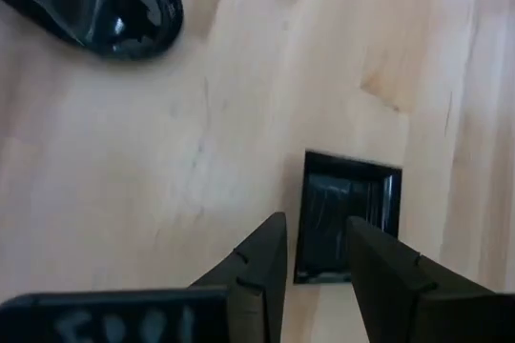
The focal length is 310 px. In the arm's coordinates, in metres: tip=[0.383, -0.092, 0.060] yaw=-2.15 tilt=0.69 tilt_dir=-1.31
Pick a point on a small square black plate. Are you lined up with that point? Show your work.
Small square black plate: pixel (350, 187)
Going straight down, the gripper lands at: (267, 226)
Error right in the picture: about 0.046 m
Error up in the picture: about 0.021 m
Picture right, in the arm's axes = (cos(yaw), sin(yaw)) = (cos(-2.15), sin(-2.15)) = (-0.547, -0.837)
Picture up, in the arm's axes = (-sin(yaw), cos(yaw)) = (0.837, -0.547)
Move = error right * picture right + error up * picture up = 0.046 * (-0.547, -0.837) + 0.021 * (0.837, -0.547) = (-0.008, -0.050) m
New position = tip + move = (0.383, -0.092) + (-0.008, -0.050) = (0.375, -0.142) m
Length of the move = sqrt((-0.008)^2 + (-0.050)^2) = 0.051 m
Lined up (within 0.02 m)? 0.051 >= 0.02, so no
